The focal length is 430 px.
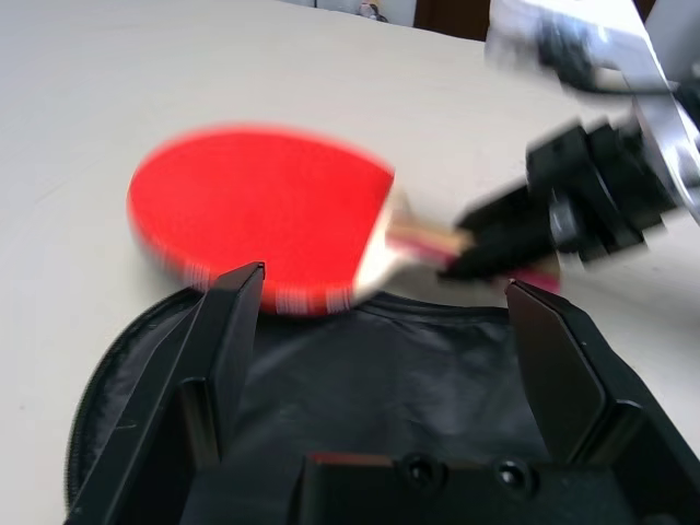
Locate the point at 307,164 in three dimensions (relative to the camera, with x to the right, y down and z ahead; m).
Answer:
(-0.032, -0.076, 0.327)

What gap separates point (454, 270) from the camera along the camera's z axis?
264 mm

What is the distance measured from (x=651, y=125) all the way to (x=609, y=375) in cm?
16.2

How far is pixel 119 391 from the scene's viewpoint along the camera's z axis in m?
0.243

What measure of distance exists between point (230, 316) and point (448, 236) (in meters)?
0.196

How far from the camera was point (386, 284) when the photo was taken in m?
0.310

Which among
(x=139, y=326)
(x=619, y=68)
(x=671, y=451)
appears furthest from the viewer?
(x=139, y=326)

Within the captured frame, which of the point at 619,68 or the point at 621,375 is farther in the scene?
the point at 619,68

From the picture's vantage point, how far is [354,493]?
5.6cm

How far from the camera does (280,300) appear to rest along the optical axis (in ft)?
0.826

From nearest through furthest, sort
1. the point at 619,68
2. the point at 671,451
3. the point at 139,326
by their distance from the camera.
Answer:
the point at 671,451, the point at 619,68, the point at 139,326

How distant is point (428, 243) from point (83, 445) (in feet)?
0.717

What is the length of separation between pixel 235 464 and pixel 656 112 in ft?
0.854

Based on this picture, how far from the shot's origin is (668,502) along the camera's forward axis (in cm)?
7.0

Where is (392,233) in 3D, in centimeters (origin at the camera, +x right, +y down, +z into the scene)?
(2.6, -2.0, 27.0)

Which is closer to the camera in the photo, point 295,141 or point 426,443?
point 426,443

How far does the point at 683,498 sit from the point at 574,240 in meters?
0.146

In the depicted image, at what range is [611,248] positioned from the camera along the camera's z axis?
20.7cm

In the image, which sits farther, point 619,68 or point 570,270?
point 570,270

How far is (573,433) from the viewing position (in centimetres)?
8.9

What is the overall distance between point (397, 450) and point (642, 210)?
6.73 inches

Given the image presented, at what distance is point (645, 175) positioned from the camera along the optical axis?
20.0 centimetres

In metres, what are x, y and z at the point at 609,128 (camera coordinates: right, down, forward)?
(0.125, -0.066, 0.206)
